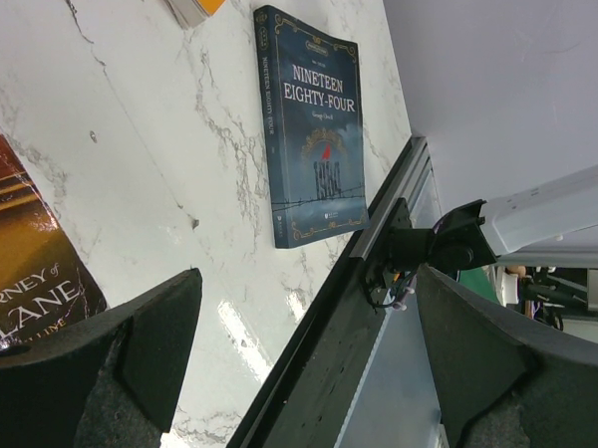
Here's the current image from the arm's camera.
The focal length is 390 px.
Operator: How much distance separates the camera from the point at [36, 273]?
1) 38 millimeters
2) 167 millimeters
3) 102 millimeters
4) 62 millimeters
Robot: 2
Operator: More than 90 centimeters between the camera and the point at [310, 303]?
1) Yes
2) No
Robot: 2
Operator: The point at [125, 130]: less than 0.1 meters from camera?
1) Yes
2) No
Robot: 2
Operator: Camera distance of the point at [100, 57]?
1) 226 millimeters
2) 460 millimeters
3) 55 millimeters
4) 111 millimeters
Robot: 1
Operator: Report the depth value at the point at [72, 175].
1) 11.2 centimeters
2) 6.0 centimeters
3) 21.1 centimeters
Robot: 3
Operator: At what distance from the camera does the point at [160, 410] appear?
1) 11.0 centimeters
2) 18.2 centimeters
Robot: 1
